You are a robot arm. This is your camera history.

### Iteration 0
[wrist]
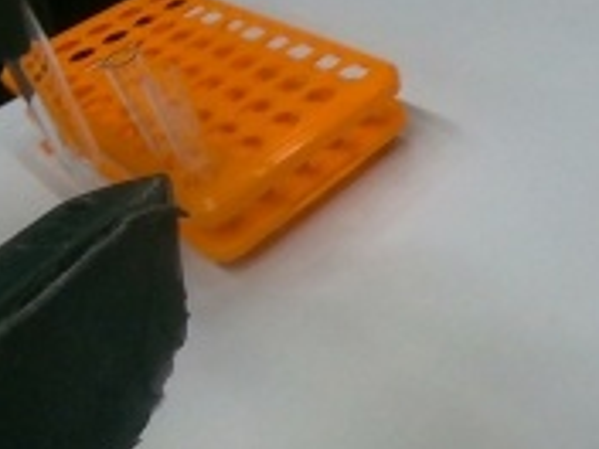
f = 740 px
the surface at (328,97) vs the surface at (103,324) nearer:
the surface at (103,324)
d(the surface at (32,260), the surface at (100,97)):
15 in
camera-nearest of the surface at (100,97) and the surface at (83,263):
the surface at (83,263)
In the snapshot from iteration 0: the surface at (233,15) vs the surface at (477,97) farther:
the surface at (233,15)
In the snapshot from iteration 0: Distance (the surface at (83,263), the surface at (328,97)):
12 in

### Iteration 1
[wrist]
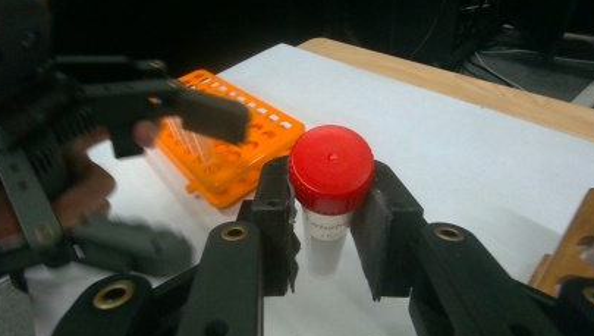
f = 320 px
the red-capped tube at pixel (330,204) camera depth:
3 in

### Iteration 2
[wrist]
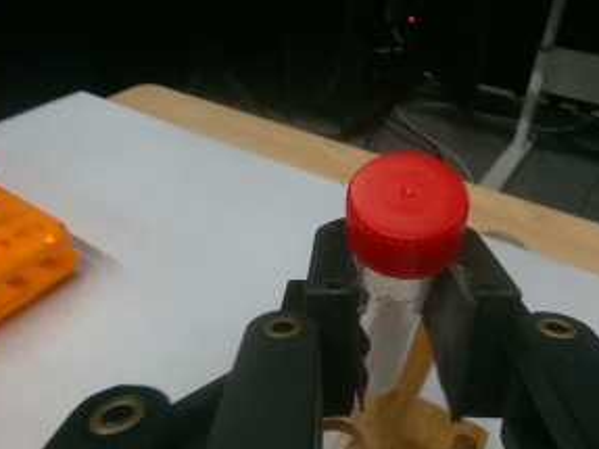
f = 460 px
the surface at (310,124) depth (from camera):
67 in
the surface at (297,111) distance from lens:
66 in

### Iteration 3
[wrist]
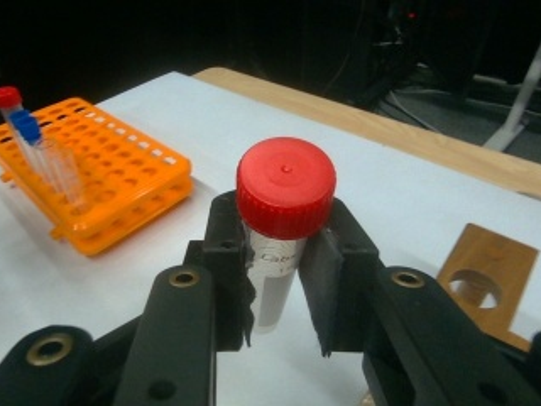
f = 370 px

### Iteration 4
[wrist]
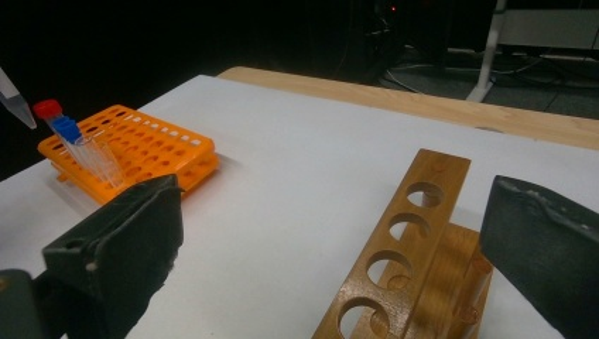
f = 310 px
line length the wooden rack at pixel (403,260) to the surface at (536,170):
9 in
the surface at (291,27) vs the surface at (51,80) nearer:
the surface at (51,80)
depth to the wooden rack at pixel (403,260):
6 in
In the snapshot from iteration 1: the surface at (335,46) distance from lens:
25 in
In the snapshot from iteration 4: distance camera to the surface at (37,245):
13 in
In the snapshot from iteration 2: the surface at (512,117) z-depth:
73 in
